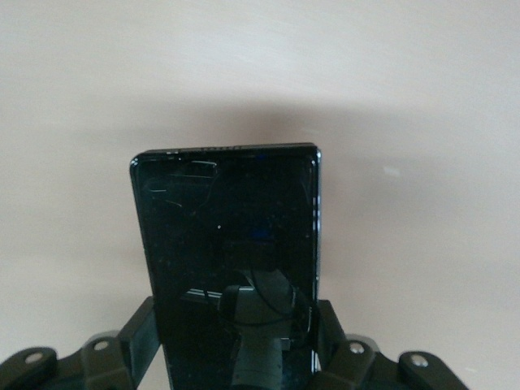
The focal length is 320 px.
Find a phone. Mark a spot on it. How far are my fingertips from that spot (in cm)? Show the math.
Where the fingertips would meet: pixel (241, 310), depth ≈ 16.4 cm
Phone: pixel (228, 214), depth ≈ 11.8 cm
Forward = object depth - fingertip depth = 11.8 - 16.4 = -4.6 cm
Right of the fingertips ≈ -0.2 cm
Down from the fingertips ≈ -5.3 cm
Straight-line distance = √(forward² + right² + down²) = √((-4.6)² + (-0.2)² + (-5.3)²) = 7.0 cm
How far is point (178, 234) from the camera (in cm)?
12.2
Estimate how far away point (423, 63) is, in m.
0.176
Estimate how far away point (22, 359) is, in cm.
10.0
